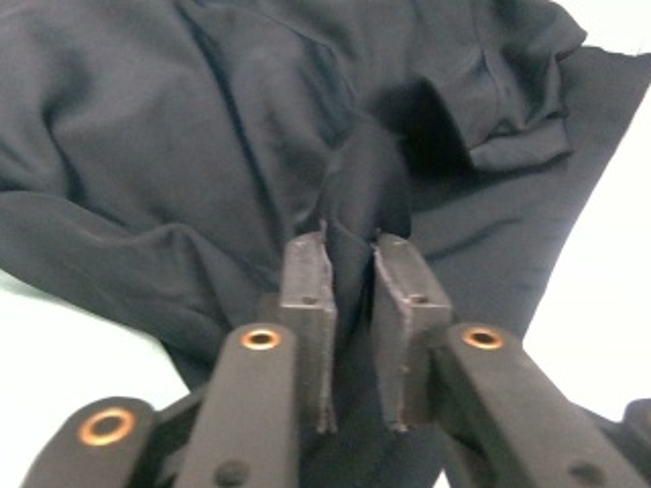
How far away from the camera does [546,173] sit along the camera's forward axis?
8.06 inches

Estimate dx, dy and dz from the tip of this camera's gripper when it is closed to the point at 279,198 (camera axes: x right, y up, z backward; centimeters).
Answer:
(-1.9, 2.3, -3.2)

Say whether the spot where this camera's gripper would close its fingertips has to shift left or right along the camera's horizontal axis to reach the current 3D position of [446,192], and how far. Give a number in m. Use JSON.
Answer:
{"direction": "right", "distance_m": 0.046}

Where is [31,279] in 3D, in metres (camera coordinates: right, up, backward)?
(-0.081, -0.010, -0.116)

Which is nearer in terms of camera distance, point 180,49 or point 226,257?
point 226,257

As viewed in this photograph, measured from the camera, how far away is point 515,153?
0.203 meters

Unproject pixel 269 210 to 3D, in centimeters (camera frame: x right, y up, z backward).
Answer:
(-1.9, 1.1, -14.6)

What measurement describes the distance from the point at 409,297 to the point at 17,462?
0.105 meters

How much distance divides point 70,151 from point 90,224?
37 millimetres

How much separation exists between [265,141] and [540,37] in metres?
0.153

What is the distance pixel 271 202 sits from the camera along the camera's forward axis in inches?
5.75

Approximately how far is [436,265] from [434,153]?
0.056 metres

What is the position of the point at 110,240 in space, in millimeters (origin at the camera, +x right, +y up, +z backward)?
(-58, 1, -116)

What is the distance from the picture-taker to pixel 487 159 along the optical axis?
0.642 feet

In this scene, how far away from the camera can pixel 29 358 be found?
119 millimetres

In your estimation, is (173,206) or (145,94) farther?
(145,94)

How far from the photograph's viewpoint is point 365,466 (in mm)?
94

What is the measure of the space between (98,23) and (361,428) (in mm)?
181

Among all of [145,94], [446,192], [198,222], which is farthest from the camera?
[446,192]

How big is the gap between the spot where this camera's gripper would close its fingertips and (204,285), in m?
0.038

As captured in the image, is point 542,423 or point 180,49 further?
point 180,49

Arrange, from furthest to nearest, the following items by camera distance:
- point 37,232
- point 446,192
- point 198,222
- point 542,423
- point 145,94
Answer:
point 446,192 → point 145,94 → point 198,222 → point 37,232 → point 542,423

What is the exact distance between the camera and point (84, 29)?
170 millimetres

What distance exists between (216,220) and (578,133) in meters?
0.185

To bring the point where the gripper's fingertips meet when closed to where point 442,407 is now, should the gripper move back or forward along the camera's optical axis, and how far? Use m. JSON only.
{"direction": "back", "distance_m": 0.039}

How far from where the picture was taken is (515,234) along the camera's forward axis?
178 mm

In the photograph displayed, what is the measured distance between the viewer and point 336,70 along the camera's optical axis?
0.199 meters
